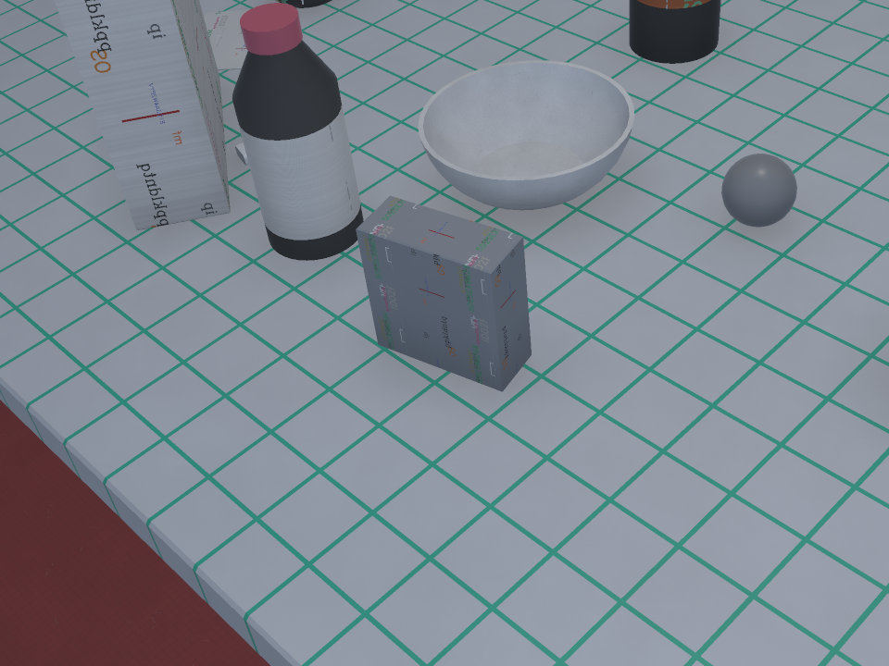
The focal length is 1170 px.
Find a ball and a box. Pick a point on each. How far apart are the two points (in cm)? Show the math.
Ball: pixel (759, 190), depth ≈ 62.1 cm
Box: pixel (447, 290), depth ≈ 54.9 cm
Gap across the image ≈ 17.4 cm
Depth gap = 62.1 - 54.9 = 7.2 cm
Total distance = √(gap across the image² + depth gap²) = √(17.4² + 7.2²) = 18.8 cm
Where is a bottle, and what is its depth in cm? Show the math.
Pixel: (295, 138)
Edges: (243, 141), (344, 121)
Size in pixels = √((344 - 243)² + (141 - 121)²) = 103 px
Actual size ≈ 5.4 cm
Distance from the camera = focal length · actual size / size in pixels = 1170 · 5.4 / 103 = 61.3 cm
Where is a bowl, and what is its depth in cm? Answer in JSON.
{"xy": [527, 132], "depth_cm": 72.5}
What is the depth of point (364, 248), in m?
0.564
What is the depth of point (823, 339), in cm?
58.1
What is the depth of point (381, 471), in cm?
54.8
